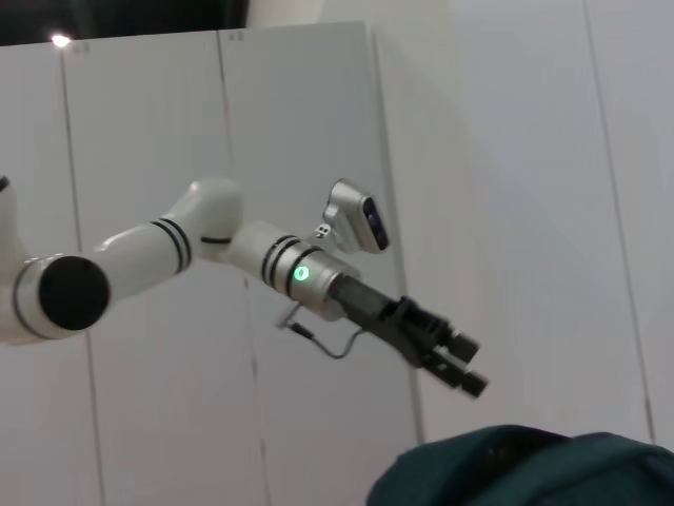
1. Please tell me the depth of pixel (342, 63) as seen from the camera.
Its depth is about 1.57m.
2. Range to pixel (533, 261)?
Approximately 0.93m.
3. What's the depth to pixel (211, 47)?
Approximately 1.56m.
4. How far is pixel (292, 76) from where the picture was taken?
Roughly 1.57m.
5. Estimate the camera's range to pixel (1, 101).
Around 1.53m.
6. Pick the farther one: pixel (45, 464) or pixel (636, 393).
Pixel (45, 464) sits farther back.
7. Estimate the true distance between pixel (292, 76) and pixel (342, 63).
They're about 0.13m apart.
8. Report the point-to-point distance between pixel (45, 464) and pixel (533, 261).
It's about 1.21m.
